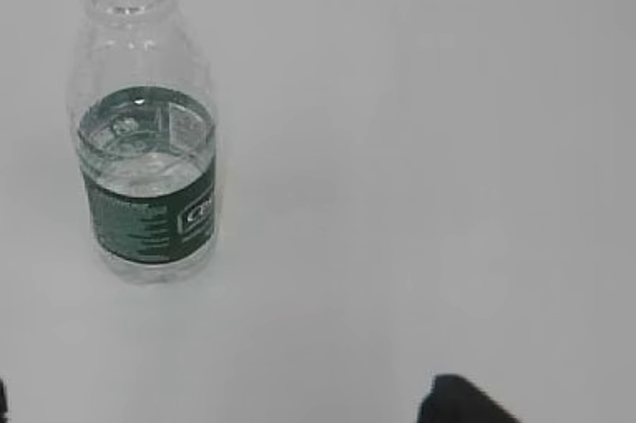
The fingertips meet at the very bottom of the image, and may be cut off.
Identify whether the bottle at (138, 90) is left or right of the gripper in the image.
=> I'm going with left.
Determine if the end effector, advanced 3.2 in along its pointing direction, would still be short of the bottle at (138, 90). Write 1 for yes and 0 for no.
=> 1
